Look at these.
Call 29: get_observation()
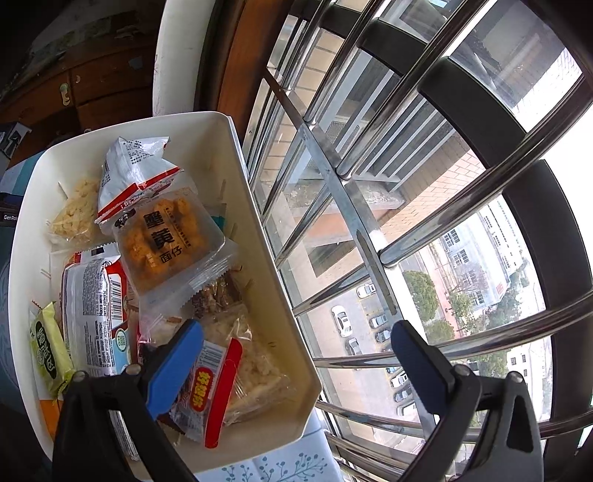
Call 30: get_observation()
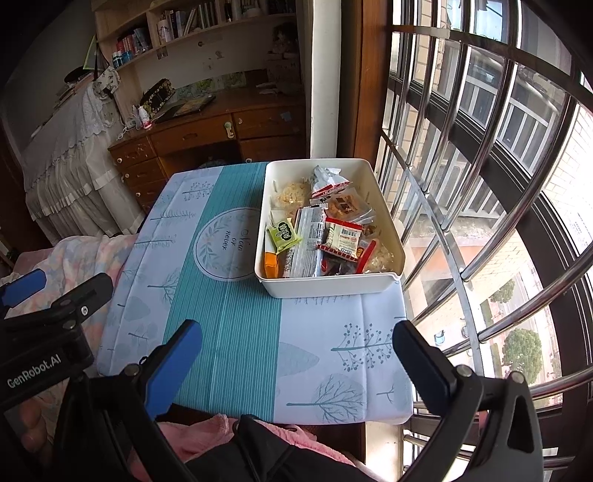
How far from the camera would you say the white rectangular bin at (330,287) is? 0.364m
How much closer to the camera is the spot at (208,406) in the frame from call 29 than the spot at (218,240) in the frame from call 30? 0.379m
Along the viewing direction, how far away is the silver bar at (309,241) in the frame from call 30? 0.388m
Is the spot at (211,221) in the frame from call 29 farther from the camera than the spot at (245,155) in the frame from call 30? no
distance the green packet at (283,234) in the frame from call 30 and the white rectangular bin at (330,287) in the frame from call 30 0.121m
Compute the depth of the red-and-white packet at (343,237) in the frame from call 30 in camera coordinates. 0.389m
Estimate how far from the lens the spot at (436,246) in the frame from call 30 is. 0.439m
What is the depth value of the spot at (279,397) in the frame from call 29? 0.148m
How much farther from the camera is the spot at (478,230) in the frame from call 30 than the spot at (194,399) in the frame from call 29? 1.083m
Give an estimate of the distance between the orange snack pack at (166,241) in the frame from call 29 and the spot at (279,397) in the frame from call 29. 0.152m
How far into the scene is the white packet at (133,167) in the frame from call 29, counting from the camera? 0.156m
